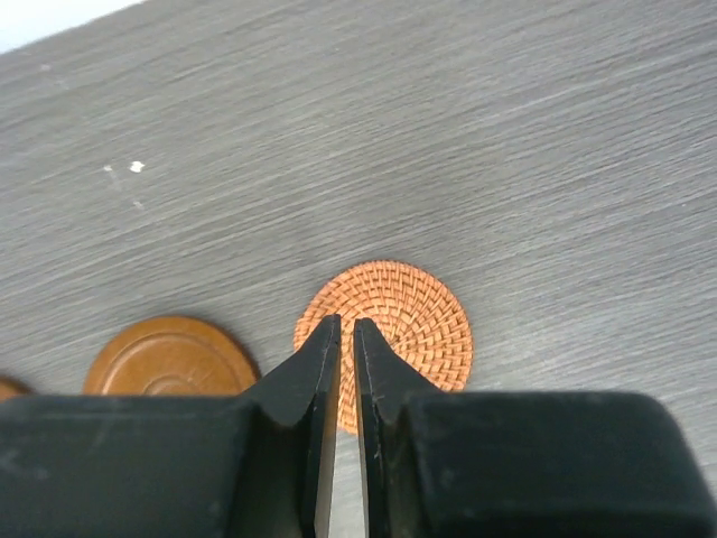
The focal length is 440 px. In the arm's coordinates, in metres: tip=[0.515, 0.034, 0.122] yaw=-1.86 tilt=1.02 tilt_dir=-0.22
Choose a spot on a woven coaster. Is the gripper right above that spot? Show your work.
Woven coaster: pixel (417, 313)
Where the gripper would land: (368, 330)
Gap right in the picture ≈ 0.028 m
Gap up in the picture ≈ 0.009 m
Picture right, in the arm's axes = (cos(yaw), sin(yaw)) = (cos(-1.86), sin(-1.86)) = (-0.285, -0.958)
Picture up, in the arm's axes = (-sin(yaw), cos(yaw)) = (0.958, -0.285)
Move = gap right · picture right + gap up · picture up = 0.028 · (-0.285, -0.958) + 0.009 · (0.958, -0.285) = (0.001, -0.029) m
Goal = tip + move = (0.515, 0.034) + (0.001, -0.029) = (0.516, 0.005) m
Length of the move = √(0.001² + (-0.029)²) = 0.029 m
Lined up (within 0.02 m)? 0.029 ≥ 0.02, so no
